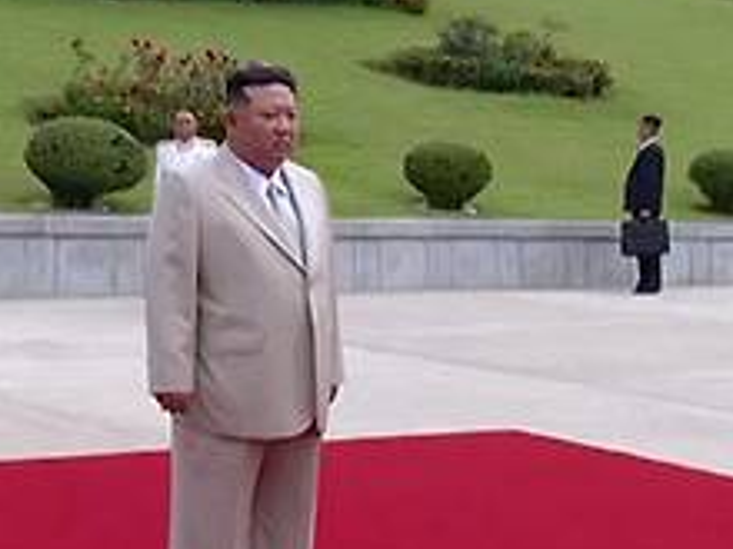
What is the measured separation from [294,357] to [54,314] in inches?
398

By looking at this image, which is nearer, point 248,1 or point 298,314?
point 298,314

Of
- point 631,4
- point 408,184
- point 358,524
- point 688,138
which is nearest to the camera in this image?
point 358,524

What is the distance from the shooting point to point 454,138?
24.5 meters

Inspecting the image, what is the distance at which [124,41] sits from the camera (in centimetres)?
2774

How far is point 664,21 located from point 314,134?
15.8m

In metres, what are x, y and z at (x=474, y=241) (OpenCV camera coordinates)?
(0.95, -0.30, 18.47)

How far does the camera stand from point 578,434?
9517 mm

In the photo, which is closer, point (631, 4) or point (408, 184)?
point (408, 184)

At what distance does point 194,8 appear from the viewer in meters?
31.6

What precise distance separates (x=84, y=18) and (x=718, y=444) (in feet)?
69.5

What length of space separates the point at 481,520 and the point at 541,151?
17.8 m

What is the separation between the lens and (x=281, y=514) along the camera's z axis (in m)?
4.92

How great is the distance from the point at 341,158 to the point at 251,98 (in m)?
17.6

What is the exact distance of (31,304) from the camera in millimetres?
15416

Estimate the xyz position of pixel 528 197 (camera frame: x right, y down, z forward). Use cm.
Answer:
(167, -80, 2170)

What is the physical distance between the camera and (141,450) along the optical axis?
836cm

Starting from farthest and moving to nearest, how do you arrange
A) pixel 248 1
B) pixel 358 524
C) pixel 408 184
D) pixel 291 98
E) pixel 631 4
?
pixel 631 4, pixel 248 1, pixel 408 184, pixel 358 524, pixel 291 98

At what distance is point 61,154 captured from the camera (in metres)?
17.0

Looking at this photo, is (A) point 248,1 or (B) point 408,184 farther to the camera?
(A) point 248,1

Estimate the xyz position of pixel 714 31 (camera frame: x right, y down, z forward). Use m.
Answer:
(6.20, -4.39, 37.84)

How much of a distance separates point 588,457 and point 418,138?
621 inches

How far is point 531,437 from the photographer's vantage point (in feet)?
30.4
